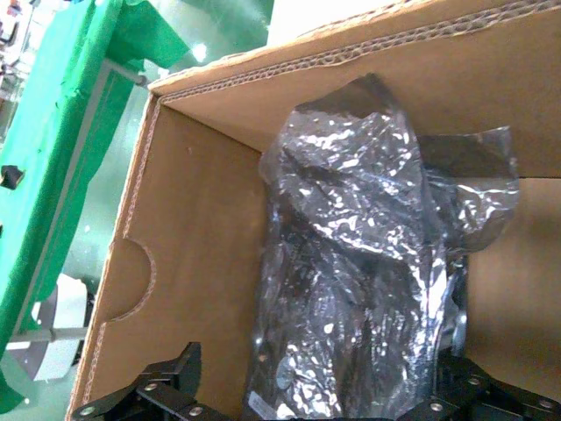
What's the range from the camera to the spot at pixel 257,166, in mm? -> approx. 268 millimeters
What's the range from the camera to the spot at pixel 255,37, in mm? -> approx. 1611 millimeters
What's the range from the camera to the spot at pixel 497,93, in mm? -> approx. 125 millimeters
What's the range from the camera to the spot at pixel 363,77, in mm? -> approx. 136 millimeters
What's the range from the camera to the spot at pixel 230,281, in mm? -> approx. 261 millimeters
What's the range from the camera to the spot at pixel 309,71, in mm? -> approx. 138 millimeters
